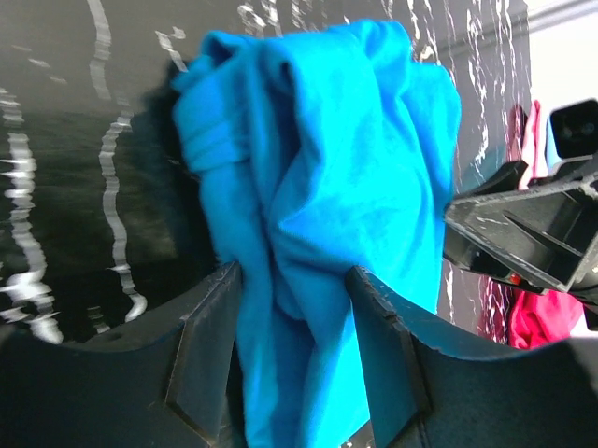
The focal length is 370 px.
Can you tell how much farther the camera is from the surface at 543,329 than from the surface at 259,362? Tell me briefly. Estimated 33.0 centimetres.
I'd like the distance from the camera to the surface at 161,55. Tell me briefly. Looks like 14.5 centimetres.
What is the true 3D distance from the surface at 166,92 to the surface at 161,55? Tell me briefly. Around 1.5 centimetres.
Distance of the surface at 418,286 relative to the surface at 259,362? Tell me briefly. Roughly 9.9 centimetres in a straight line.
Give me the depth of the surface at 185,351. Tell me briefly. Estimated at 7.7 centimetres.
